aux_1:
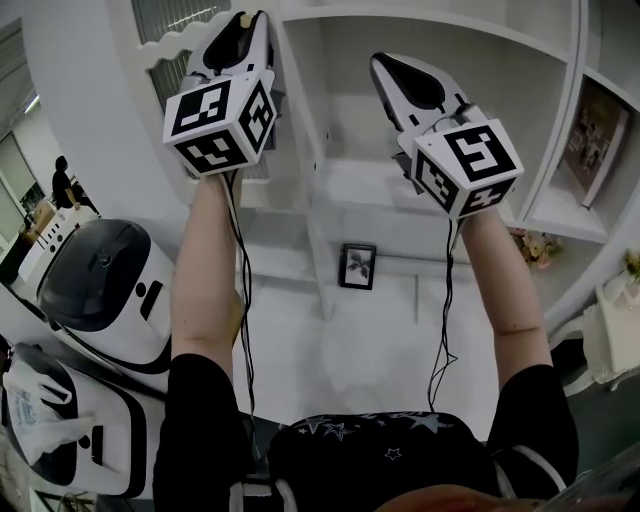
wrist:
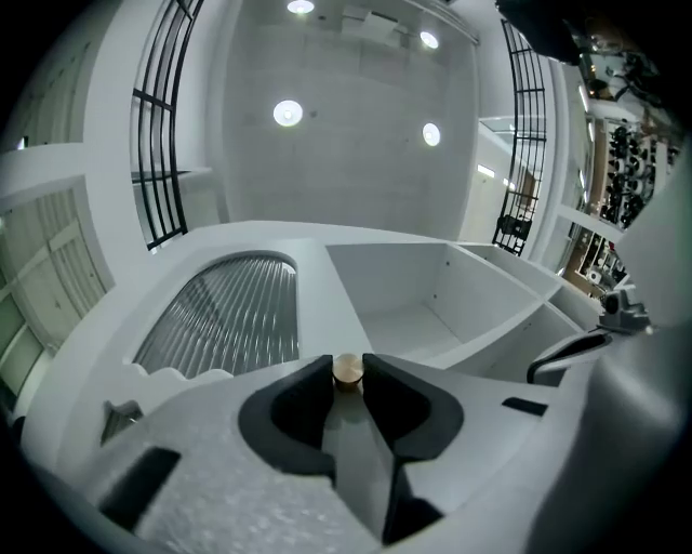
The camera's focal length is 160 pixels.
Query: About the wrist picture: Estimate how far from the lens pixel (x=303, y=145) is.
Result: 335 cm
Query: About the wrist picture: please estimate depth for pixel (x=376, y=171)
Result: 411 cm
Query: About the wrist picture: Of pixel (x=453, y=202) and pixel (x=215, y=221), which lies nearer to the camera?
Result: pixel (x=215, y=221)
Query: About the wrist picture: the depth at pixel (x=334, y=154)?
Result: 365 cm
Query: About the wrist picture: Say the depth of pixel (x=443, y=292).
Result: 50 cm
